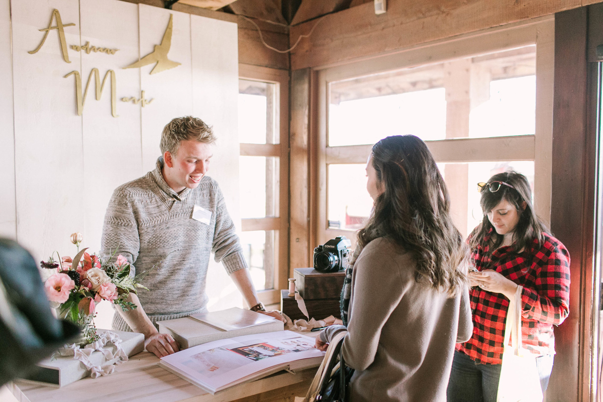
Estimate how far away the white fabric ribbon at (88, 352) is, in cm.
144.8
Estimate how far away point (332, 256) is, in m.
2.137
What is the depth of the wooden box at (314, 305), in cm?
202.3
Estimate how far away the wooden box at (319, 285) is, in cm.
204.1
